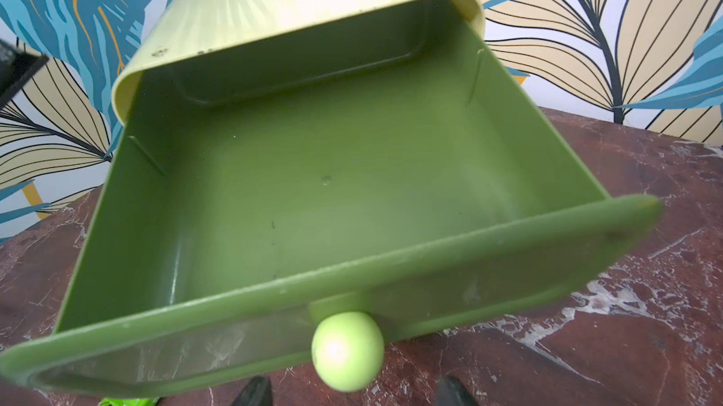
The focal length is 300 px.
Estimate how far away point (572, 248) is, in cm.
8.6
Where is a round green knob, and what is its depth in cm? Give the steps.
Pixel: (348, 338)
Endpoints: (312, 351), (383, 351)
Apparent span = 383 - 312 = 71 px
True span ≈ 2.1 cm
Distance from the camera = focal length * true span / apparent span = 300 * 2.1 / 71 = 8.9 cm
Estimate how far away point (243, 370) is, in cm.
12.0
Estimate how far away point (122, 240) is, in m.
0.138
